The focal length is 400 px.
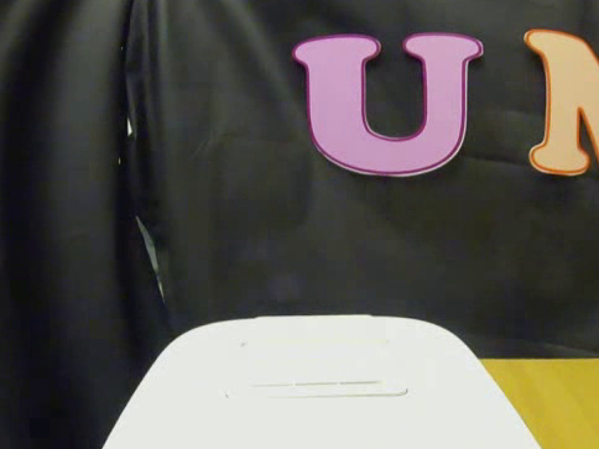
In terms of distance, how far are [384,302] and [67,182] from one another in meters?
0.60

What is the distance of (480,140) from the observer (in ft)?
2.00

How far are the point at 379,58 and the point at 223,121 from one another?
303 millimetres

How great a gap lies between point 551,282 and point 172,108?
0.79 m

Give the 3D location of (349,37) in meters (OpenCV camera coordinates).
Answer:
(0.081, -0.391, 0.639)

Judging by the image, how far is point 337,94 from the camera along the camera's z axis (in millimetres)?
663

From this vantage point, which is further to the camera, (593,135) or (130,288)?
(130,288)

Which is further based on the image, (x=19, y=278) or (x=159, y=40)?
(x=159, y=40)

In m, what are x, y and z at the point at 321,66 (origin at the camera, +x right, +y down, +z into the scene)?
(0.033, -0.327, 0.660)

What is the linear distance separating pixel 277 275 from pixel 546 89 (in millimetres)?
624

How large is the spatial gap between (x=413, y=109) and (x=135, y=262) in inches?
23.41

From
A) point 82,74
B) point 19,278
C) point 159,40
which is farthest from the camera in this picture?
point 159,40

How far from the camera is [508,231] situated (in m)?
0.62

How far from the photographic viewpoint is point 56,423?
49.2 centimetres

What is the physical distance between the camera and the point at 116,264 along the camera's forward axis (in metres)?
0.66

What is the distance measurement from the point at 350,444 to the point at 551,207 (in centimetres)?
62.0

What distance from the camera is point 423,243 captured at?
663 millimetres

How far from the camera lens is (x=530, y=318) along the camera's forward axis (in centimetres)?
63.9

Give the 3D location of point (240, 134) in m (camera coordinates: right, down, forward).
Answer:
(-0.107, -0.191, 0.706)

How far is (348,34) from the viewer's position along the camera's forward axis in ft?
2.10

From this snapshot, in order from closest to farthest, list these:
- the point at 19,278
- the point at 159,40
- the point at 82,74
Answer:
the point at 19,278 → the point at 82,74 → the point at 159,40

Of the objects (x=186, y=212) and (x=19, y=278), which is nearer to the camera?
(x=19, y=278)

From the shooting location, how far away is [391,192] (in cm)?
66.2
